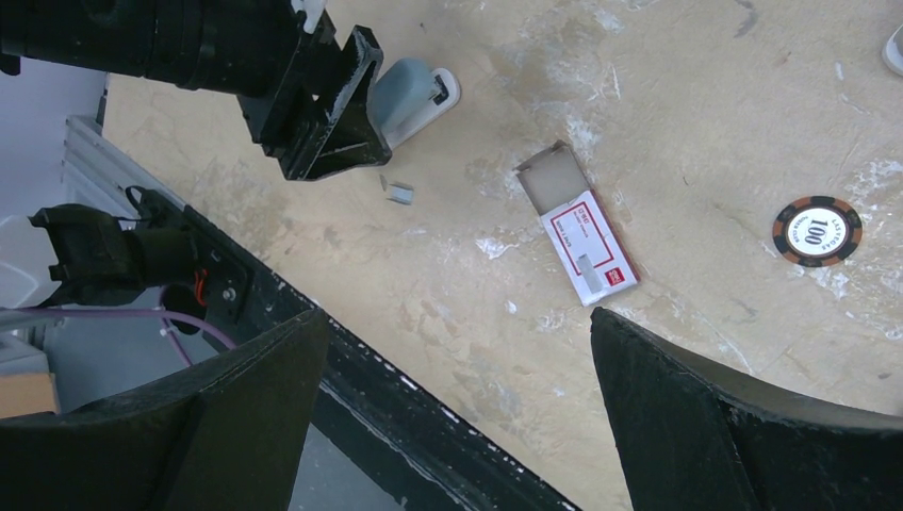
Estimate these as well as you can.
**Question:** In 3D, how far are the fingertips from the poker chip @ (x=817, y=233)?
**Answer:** Around 229 mm, I'd say.

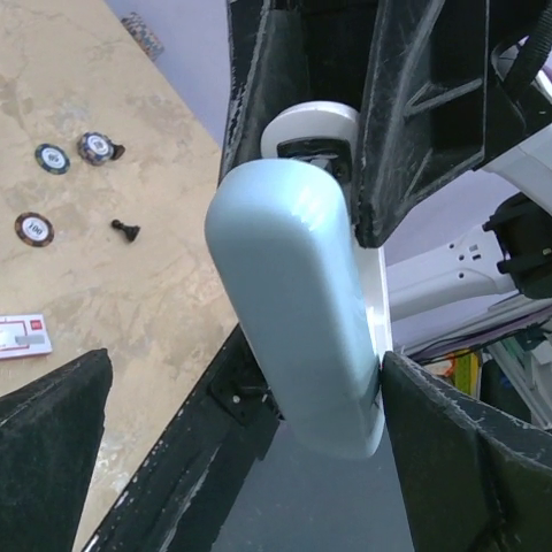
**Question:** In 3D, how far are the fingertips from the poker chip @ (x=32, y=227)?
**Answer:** Around 442 mm, I'd say.

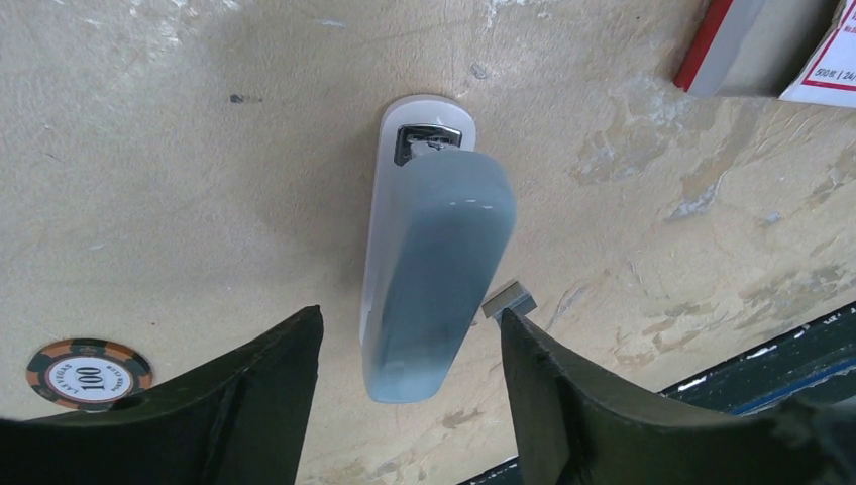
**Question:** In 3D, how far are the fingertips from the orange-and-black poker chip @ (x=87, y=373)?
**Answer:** Around 129 mm, I'd say.

